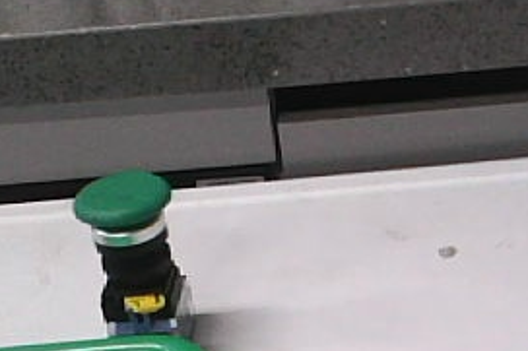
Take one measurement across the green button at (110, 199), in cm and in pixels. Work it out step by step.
True size ≈ 3.7 cm
Opposite edges: (74, 199), (167, 199)
Apparent size = 167 - 74 = 93 px
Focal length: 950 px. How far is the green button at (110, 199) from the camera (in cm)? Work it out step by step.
Depth = focal length · true size / apparent size = 950 · 3.7 / 93 = 37.8 cm
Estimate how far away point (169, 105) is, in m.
0.53
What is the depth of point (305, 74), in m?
0.50
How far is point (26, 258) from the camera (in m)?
0.49
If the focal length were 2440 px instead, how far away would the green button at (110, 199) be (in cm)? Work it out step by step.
Depth = focal length · true size / apparent size = 2440 · 3.7 / 93 = 97.1 cm
